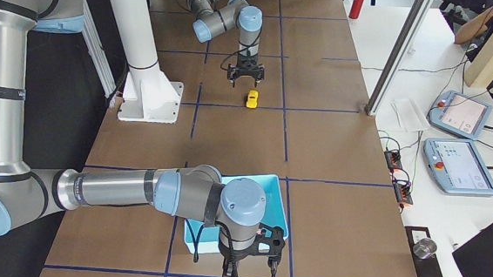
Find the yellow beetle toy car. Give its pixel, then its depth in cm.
(252, 103), 145.9 cm
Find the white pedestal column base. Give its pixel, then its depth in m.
(148, 94), 1.373 m
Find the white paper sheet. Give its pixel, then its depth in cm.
(409, 118), 156.4 cm
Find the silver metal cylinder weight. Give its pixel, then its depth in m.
(425, 247), 1.091 m
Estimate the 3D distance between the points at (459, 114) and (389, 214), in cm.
116.9
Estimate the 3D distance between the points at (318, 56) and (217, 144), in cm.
81.6
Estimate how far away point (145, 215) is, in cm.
114.5
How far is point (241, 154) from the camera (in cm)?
131.0
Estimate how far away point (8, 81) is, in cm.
56.5
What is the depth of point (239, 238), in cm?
58.9
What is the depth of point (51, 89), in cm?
115.6
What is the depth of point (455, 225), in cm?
124.0
